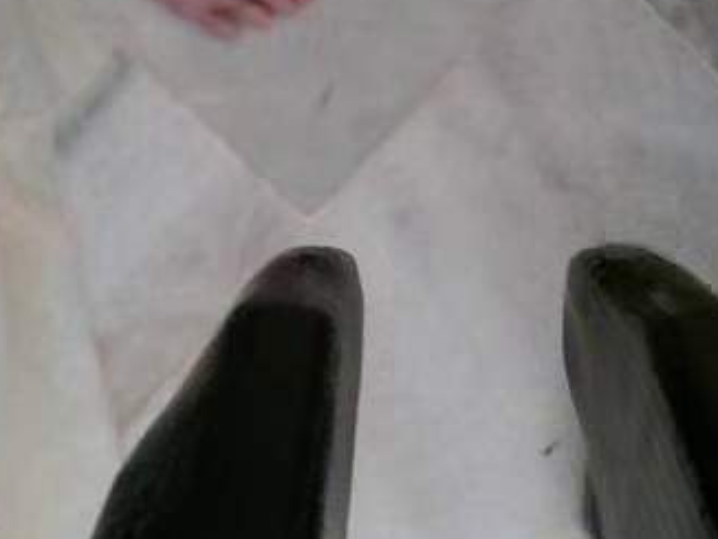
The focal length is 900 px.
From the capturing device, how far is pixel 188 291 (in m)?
0.70

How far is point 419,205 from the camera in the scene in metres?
0.66

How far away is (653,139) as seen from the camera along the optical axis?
629 mm

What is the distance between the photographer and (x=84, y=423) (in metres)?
0.72

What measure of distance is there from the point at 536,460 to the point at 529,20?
0.32 metres

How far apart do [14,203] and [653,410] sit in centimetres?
73.3

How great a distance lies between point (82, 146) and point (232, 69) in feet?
0.45

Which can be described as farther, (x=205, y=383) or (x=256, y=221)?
(x=256, y=221)

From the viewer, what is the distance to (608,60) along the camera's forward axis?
2.088 feet

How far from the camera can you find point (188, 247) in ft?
2.29

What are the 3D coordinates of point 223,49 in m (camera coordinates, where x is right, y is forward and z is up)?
(-0.107, 0.696, 0.174)

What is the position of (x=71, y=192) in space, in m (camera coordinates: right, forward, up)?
(-0.231, 0.723, 0.063)

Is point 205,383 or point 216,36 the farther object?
point 216,36

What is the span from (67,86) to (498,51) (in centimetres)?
34.9

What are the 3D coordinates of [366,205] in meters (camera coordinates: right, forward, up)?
(0.005, 0.667, 0.049)

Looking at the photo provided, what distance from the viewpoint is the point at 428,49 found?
66.2cm

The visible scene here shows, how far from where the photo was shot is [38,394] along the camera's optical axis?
72.7 cm

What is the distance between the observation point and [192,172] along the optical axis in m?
0.70

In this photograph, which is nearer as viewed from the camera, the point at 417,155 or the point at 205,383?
the point at 205,383

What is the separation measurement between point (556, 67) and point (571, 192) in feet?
0.31

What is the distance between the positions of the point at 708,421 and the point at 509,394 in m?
0.59
